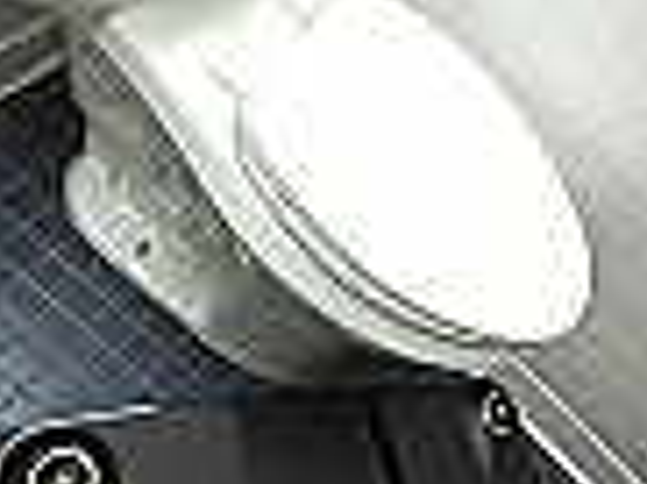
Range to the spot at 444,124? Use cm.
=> Roughly 71.5 cm.
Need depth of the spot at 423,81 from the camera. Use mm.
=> Roughly 724 mm.
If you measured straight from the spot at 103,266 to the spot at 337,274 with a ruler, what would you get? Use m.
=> Roughly 0.507 m.
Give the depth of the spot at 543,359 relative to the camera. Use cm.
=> Roughly 114.0 cm.
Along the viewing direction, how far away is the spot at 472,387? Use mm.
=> Roughly 845 mm.
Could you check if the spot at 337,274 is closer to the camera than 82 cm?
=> Yep.
